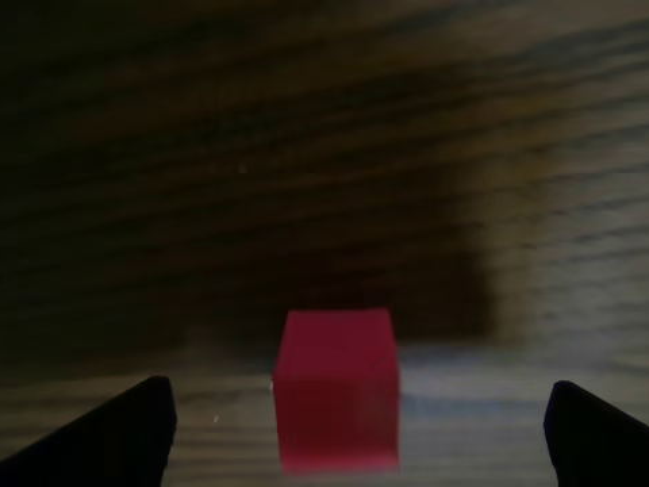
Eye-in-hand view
Query: Distance of the spot at x=425, y=165 from the lens? No need to be exact. Use a full sentence.
Result: The z-distance from the camera to the spot at x=425, y=165 is 10 centimeters.
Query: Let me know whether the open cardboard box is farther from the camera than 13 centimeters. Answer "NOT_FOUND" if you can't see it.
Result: NOT_FOUND
Query: Give a pixel on a red cube, and its distance along the optical axis in cm. Answer "NOT_FOUND" if you can't see it.
Result: x=335, y=387, 9 centimeters
